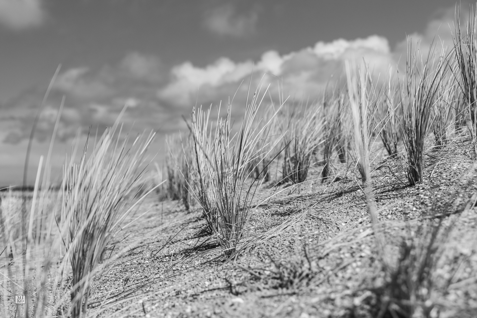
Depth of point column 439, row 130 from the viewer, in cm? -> 114.8 centimetres
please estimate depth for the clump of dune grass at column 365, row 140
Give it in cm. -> 94.8 centimetres
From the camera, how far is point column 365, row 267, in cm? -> 67.2 centimetres
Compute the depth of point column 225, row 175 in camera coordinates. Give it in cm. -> 88.1 centimetres
